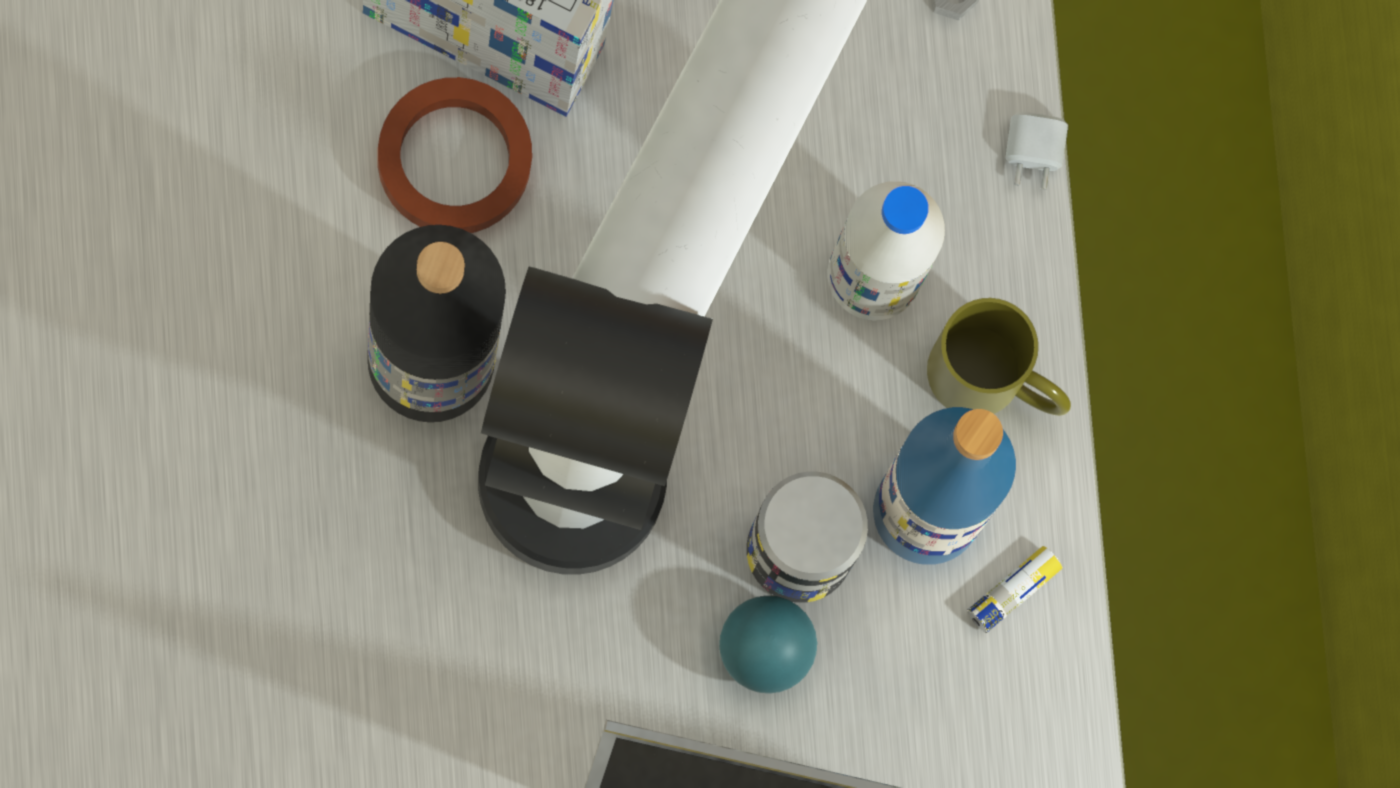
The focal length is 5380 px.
**Depth estimate for the mug at (990, 360), please. Answer in feet.**
Roughly 12.3 ft from the viewpoint.

**Give me the depth of the bottle at (434, 322). Answer in feet.**
11.3 ft, roughly.

**How far from the spot at pixel (406, 297) is the battery at (1014, 589), in feet?**
It comes to 1.7 ft.

**the depth at the can at (806, 536), in feet?**
Around 11.8 ft.

